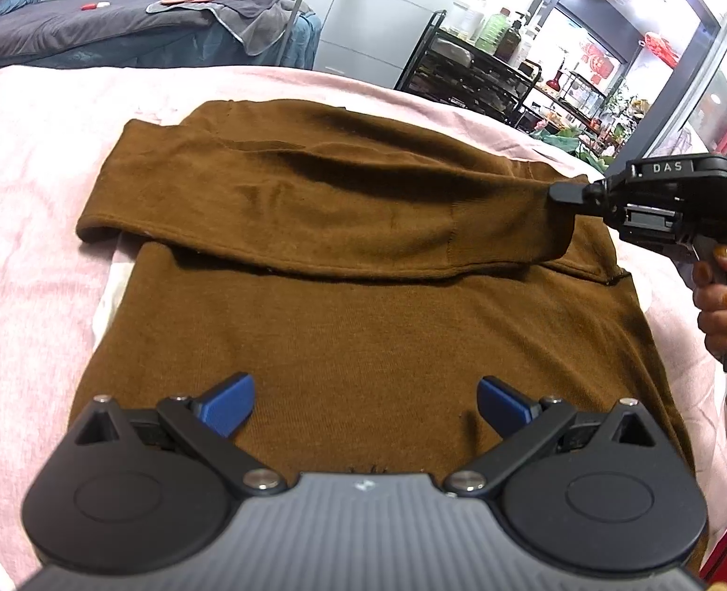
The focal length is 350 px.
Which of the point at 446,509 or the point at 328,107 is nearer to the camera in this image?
the point at 446,509

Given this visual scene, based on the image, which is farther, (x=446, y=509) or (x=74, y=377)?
(x=74, y=377)

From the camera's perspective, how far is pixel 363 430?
5.13 inches

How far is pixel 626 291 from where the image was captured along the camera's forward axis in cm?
25.8

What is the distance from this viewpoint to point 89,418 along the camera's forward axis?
0.224ft

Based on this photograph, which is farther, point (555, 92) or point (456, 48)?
point (555, 92)

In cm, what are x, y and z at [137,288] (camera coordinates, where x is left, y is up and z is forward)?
(9.9, 0.3, 13.0)

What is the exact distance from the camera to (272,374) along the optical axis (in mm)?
135

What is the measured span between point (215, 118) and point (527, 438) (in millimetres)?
295

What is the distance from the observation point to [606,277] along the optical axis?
0.270 metres

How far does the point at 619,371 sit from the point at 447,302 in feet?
0.475

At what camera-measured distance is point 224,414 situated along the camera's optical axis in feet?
0.322

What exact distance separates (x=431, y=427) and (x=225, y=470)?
9.7 cm

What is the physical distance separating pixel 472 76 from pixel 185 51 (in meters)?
0.762

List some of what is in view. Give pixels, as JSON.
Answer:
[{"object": "grey cover", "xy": [101, 25]}, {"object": "pink polka-dot bed cover", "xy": [35, 189]}]

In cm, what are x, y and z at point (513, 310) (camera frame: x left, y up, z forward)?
(-9.4, -1.0, 20.5)

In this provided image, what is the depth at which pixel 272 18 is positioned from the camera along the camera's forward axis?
600mm

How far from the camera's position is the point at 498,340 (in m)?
0.186
